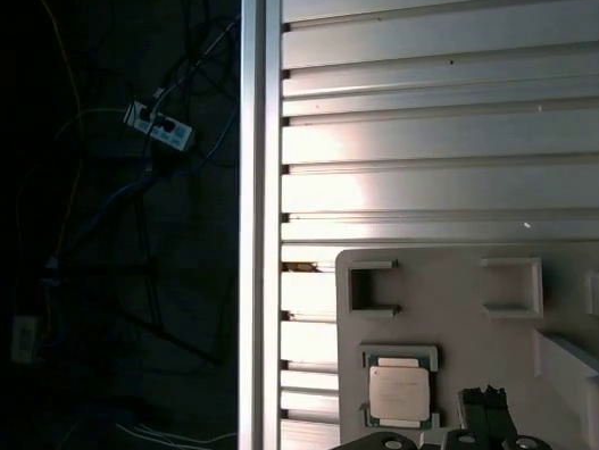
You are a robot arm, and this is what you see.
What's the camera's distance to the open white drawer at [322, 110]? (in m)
no open white drawer visible

Tell me the distance from the camera to the grey plastic tray at [451, 294]. (in m)
0.32 m

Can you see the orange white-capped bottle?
no

